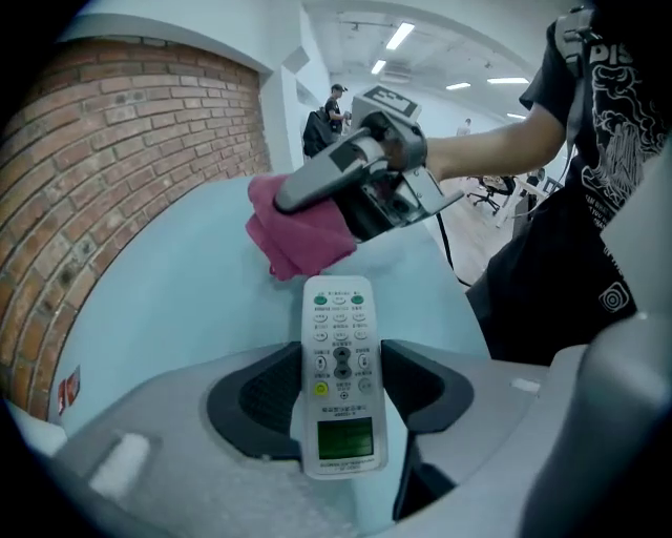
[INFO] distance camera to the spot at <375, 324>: 9.4cm
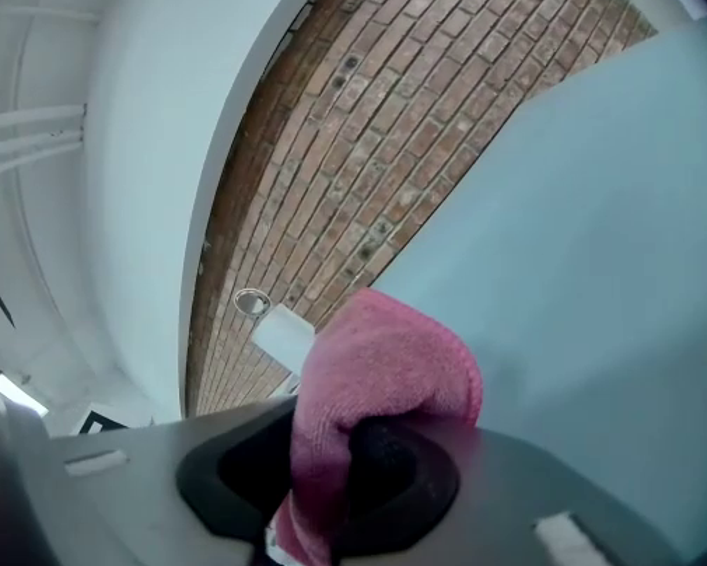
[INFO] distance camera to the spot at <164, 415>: 237.6cm
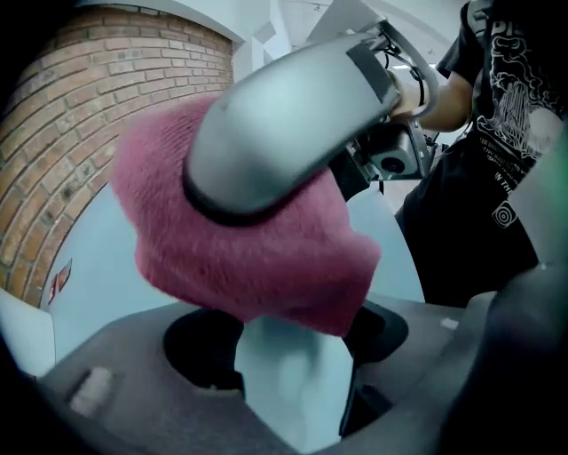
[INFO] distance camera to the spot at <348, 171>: 11.4cm
